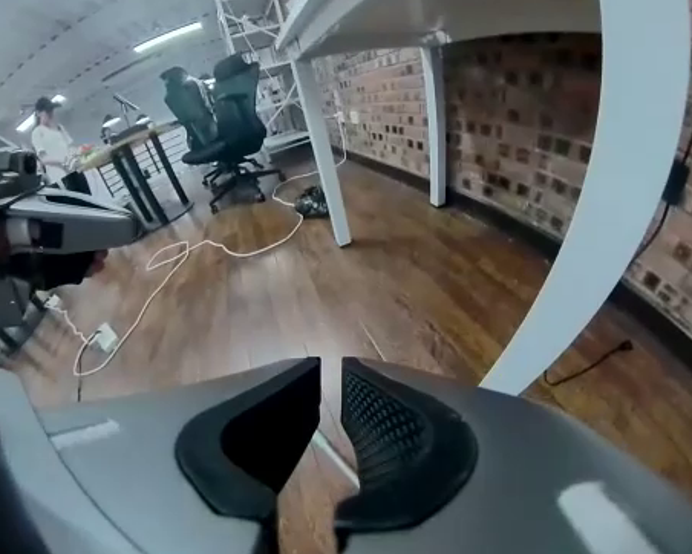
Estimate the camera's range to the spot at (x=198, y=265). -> about 100.7 centimeters
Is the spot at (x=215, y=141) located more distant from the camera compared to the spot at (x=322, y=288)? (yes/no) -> yes
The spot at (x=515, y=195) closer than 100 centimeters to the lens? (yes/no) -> yes
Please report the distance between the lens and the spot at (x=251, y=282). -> about 86.3 centimeters
